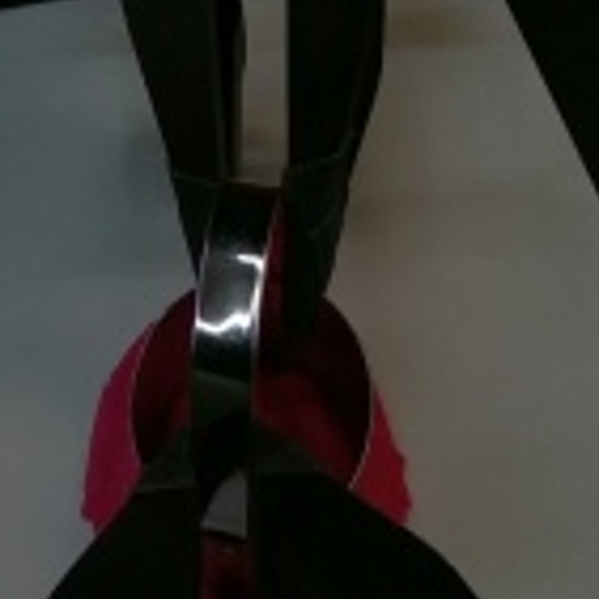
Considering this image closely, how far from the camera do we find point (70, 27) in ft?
0.85

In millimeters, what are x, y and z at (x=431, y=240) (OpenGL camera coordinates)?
(39, 13, -209)

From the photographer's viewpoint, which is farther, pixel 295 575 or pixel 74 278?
pixel 74 278

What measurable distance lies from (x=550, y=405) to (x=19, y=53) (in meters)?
0.21

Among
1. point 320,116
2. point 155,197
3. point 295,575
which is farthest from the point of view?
point 155,197

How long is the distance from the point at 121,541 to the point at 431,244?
13.2 centimetres

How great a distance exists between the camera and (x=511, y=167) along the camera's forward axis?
8.78 inches

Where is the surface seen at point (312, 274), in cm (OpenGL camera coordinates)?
(0.3, 0.4, -16.6)

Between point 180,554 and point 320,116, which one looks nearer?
point 180,554

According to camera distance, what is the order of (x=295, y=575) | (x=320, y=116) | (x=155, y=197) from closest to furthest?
(x=295, y=575)
(x=320, y=116)
(x=155, y=197)

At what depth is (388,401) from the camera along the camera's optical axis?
18.6 cm

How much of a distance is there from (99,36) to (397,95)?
11.4 cm

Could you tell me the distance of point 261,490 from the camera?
11.7cm

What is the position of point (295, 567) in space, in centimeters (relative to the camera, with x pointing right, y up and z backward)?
(-0.1, -3.0, -9.6)

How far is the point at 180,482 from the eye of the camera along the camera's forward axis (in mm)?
118

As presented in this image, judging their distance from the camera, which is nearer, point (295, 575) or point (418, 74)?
point (295, 575)

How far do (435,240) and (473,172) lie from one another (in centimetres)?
2.5

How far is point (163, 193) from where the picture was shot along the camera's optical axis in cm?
22.6

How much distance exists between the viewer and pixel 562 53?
25.8 cm

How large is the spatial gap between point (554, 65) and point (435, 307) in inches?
3.91

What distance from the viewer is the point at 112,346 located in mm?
197

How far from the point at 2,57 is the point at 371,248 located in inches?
6.04

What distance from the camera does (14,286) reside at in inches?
8.02
